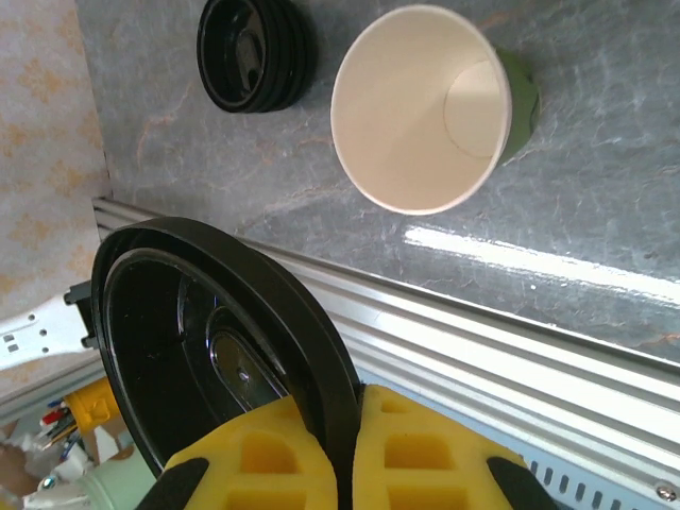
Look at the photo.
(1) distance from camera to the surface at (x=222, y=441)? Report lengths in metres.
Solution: around 0.068 m
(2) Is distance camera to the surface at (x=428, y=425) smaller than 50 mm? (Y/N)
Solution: N
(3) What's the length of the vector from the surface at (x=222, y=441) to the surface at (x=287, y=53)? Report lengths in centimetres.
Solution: around 29.5 cm
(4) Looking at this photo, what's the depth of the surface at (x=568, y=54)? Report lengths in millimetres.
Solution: around 232 mm
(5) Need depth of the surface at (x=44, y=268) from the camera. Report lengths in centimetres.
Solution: around 65.4 cm
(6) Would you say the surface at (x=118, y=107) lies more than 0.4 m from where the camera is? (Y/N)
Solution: Y
